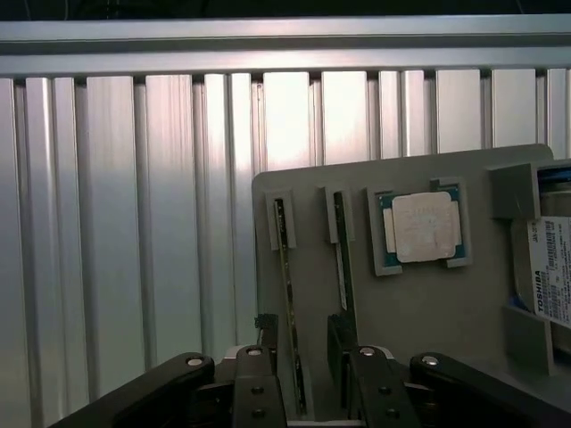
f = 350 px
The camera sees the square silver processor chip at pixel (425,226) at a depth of 22 cm.
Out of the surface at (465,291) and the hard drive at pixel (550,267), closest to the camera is the hard drive at pixel (550,267).
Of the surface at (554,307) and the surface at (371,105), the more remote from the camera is the surface at (371,105).
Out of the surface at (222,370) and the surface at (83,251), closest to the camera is the surface at (222,370).
